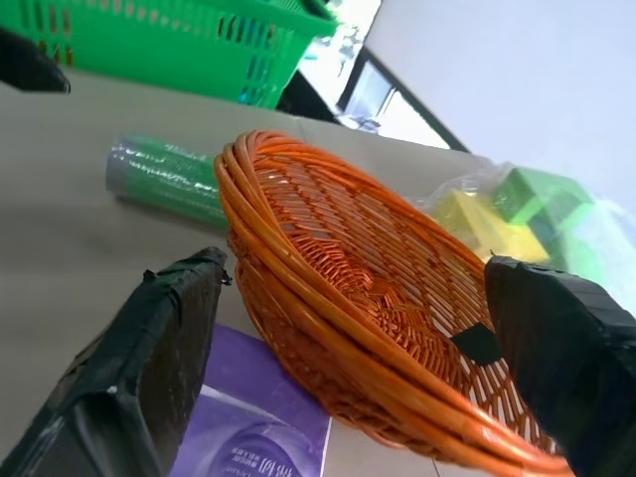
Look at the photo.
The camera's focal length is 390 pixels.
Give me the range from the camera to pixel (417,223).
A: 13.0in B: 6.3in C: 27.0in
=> A
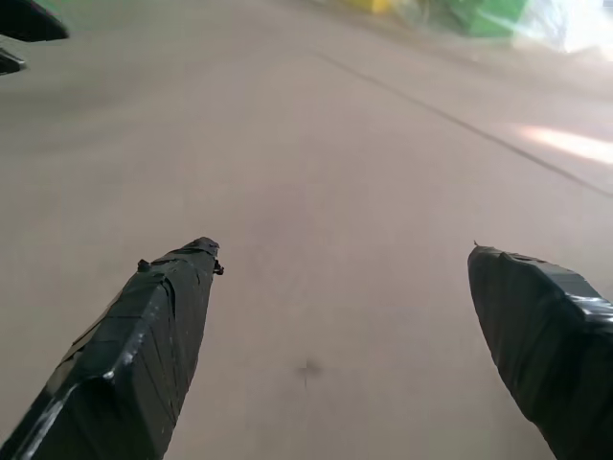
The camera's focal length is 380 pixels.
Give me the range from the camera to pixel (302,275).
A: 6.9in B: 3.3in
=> A
